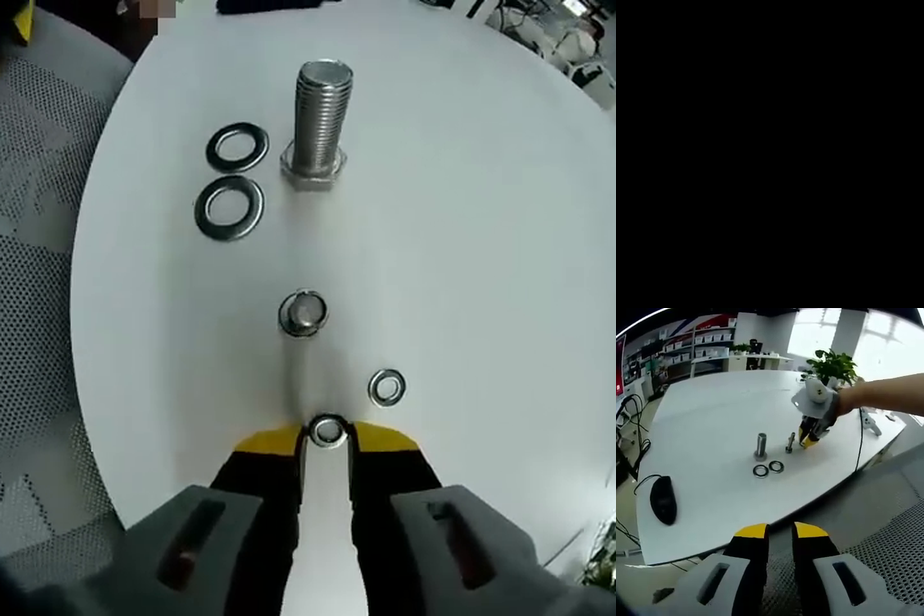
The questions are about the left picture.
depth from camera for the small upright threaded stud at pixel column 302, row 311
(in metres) 0.126 metres
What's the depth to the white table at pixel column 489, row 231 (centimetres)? 13.7 centimetres
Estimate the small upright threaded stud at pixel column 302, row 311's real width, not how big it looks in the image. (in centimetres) 2.3 centimetres
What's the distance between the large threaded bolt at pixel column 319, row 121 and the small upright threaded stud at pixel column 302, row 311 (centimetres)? 8.3 centimetres
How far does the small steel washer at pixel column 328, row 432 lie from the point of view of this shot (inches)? 4.9 inches
